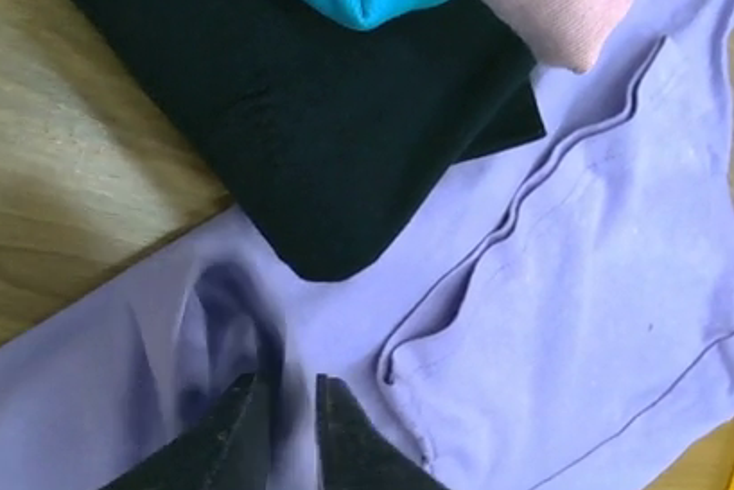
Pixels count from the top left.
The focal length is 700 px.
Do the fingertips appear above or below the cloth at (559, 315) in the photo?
Below
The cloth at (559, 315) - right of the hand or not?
Yep
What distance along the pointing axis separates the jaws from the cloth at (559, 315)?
4.0 in
